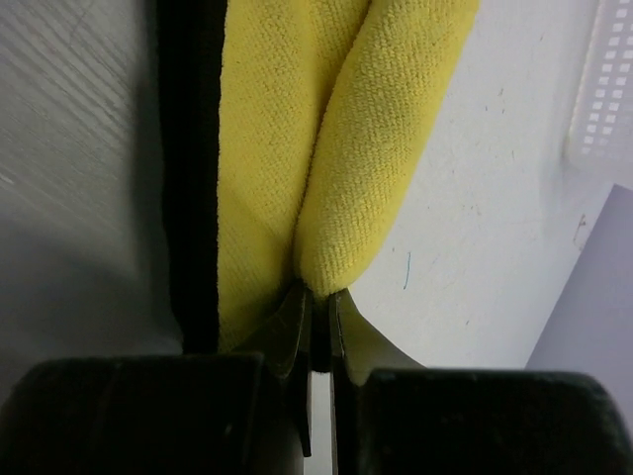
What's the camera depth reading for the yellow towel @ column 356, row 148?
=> ~13.2 cm
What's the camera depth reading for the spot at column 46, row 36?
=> ~8.6 cm
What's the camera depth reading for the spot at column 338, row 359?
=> ~7.8 cm
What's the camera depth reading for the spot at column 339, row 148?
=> ~13.4 cm
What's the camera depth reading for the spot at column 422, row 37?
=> ~12.6 cm
